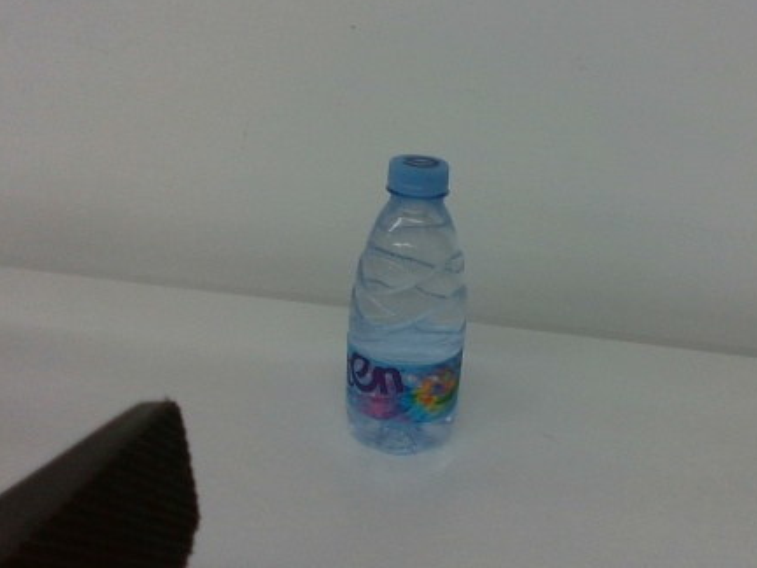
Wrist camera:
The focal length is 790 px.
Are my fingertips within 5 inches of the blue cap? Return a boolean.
False
